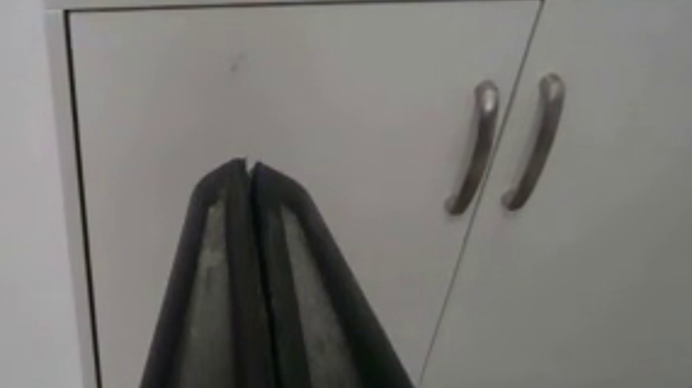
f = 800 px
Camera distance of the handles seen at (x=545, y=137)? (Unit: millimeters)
Approx. 464mm

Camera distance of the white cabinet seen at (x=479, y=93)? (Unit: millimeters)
Approx. 440mm

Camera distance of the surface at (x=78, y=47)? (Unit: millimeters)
Approx. 349mm

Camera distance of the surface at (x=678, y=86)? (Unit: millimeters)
Approx. 482mm

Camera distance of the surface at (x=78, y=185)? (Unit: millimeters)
Approx. 392mm

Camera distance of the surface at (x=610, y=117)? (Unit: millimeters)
Approx. 482mm

